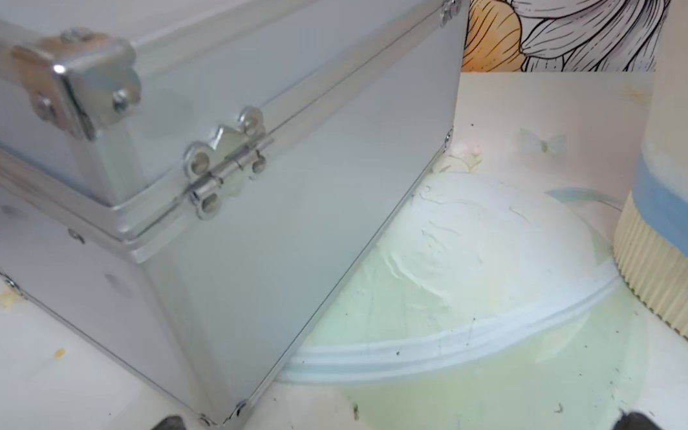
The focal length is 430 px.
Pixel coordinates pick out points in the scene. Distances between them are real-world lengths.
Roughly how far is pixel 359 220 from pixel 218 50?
0.133 meters

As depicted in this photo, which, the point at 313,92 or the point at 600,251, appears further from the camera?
the point at 600,251

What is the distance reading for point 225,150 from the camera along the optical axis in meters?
0.136

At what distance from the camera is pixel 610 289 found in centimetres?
24.1

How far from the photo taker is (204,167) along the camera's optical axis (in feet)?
0.429

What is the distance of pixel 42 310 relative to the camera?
258mm

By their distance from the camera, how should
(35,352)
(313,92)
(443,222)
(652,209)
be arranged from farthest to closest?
(443,222) → (35,352) → (652,209) → (313,92)

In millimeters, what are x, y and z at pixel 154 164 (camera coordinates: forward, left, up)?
(118, 46, 12)

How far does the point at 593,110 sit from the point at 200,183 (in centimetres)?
38.0

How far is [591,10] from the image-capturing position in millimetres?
401

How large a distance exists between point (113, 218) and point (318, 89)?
0.267 ft

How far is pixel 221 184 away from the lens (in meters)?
0.138

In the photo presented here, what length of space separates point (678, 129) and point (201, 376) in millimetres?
223

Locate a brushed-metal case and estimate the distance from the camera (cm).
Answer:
(150,89), 11.0 cm

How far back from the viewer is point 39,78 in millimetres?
98

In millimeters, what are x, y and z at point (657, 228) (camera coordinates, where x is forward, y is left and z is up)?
(202, -161, -7)

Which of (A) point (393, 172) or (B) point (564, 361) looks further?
(A) point (393, 172)

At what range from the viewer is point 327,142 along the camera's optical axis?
0.183 m
